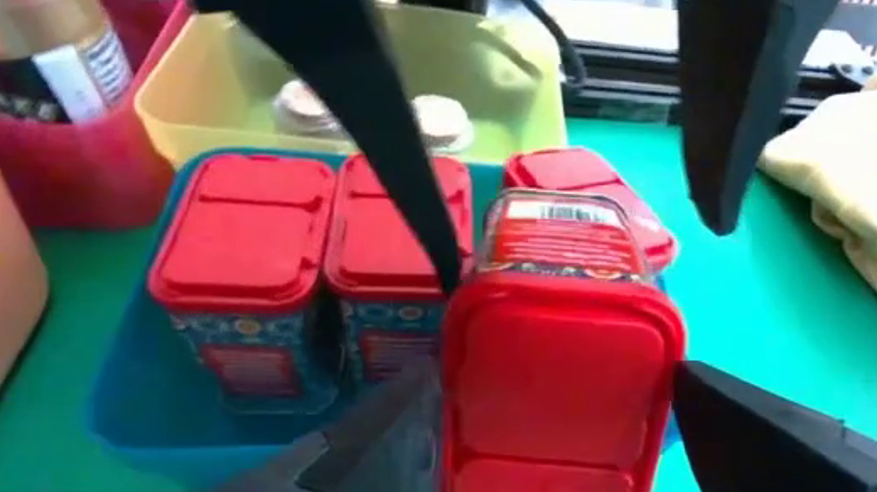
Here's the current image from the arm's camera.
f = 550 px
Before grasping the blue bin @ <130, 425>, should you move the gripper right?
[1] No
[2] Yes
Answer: 1
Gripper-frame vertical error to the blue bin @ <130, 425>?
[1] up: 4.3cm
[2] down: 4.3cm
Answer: 2
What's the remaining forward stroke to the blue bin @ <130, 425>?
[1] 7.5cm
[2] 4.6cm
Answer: 2
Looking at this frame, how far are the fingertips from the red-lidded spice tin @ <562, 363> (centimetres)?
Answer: 0.5cm
